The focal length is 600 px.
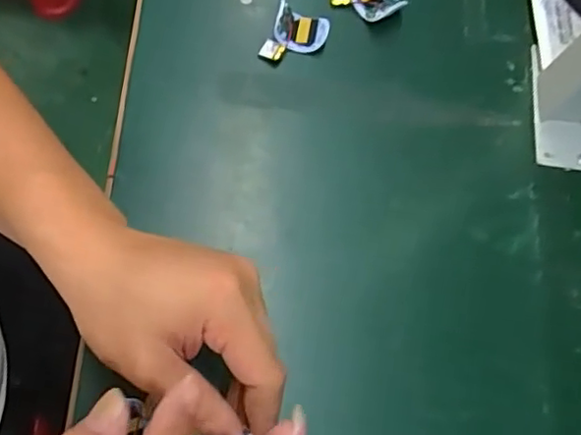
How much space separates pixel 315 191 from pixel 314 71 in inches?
3.92

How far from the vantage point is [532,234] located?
1.455 feet

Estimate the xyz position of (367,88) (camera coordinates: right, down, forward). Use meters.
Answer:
(0.052, -0.095, 0.470)

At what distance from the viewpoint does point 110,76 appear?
4.042 feet

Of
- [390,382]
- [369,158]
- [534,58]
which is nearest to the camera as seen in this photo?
[390,382]

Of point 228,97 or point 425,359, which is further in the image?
point 228,97

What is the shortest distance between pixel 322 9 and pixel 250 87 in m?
0.089

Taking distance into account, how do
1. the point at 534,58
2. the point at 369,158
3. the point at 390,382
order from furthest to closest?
the point at 534,58 → the point at 369,158 → the point at 390,382

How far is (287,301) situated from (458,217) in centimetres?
13.2

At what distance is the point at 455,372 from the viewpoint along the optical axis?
407 millimetres

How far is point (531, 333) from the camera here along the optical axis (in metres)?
0.418

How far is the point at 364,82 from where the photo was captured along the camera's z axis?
18.60 inches

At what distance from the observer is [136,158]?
0.425 m

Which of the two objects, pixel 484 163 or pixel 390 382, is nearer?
pixel 390 382

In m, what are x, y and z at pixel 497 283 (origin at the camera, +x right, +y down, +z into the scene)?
(0.132, 0.045, 0.429)

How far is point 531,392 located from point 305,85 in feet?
0.839

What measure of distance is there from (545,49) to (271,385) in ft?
1.142

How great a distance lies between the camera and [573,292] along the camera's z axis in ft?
1.427

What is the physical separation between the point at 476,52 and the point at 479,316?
202 millimetres

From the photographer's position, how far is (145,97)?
0.448 metres

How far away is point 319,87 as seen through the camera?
18.18 inches

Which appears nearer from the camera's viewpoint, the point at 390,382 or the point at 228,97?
the point at 390,382

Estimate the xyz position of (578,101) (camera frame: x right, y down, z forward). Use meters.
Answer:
(0.186, -0.076, 0.448)
